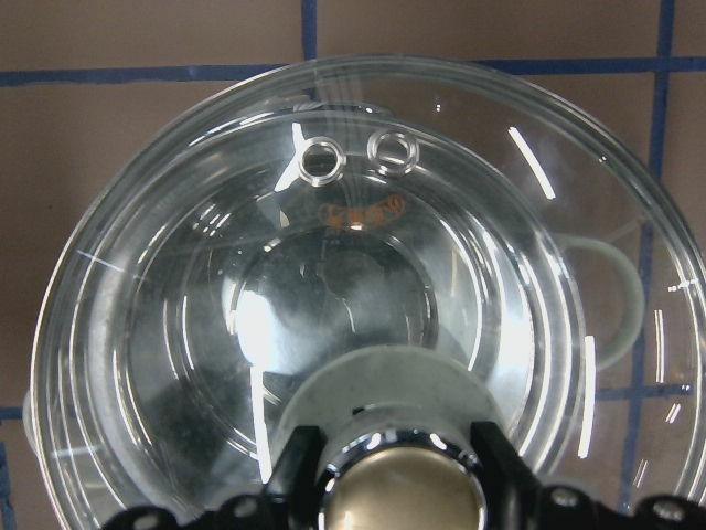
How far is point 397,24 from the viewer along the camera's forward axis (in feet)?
1.118

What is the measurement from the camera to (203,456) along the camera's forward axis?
0.236 meters

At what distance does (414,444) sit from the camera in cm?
13.4

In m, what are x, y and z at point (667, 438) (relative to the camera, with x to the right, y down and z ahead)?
(0.241, 0.134, 0.394)

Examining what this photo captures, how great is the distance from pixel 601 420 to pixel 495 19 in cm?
30.1

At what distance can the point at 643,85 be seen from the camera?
35.0cm

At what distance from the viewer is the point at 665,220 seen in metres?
0.193

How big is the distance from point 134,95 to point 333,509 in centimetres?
32.3

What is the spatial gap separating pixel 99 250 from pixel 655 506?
0.621 ft

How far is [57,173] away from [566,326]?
0.336 meters

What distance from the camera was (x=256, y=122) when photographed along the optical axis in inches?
7.96

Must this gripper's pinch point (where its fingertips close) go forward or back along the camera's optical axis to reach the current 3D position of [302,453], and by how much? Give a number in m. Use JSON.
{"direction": "back", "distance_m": 0.023}

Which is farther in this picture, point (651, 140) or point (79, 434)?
point (651, 140)

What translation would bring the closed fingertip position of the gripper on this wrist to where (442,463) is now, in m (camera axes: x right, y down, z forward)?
(0.010, -0.008, -0.031)

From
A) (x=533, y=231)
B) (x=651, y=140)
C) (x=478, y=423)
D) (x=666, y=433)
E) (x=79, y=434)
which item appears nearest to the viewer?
(x=478, y=423)

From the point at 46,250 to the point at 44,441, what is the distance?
0.699 ft

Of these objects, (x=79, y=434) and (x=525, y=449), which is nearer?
(x=79, y=434)

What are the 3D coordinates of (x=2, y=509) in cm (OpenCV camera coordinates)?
(-27.4, 19.0, 39.5)

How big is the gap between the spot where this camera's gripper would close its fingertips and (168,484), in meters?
0.112

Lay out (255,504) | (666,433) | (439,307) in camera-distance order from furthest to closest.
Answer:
(666,433), (439,307), (255,504)

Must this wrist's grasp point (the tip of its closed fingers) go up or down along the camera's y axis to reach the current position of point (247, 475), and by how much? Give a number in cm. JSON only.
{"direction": "down", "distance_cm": 4.3}

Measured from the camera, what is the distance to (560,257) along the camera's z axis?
0.747 ft

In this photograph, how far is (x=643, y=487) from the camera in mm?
401

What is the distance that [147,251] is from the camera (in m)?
0.207

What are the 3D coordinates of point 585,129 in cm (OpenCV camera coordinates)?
(8.7, -5.1, 19.4)

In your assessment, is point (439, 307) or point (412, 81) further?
point (439, 307)

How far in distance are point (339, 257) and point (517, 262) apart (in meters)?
0.086
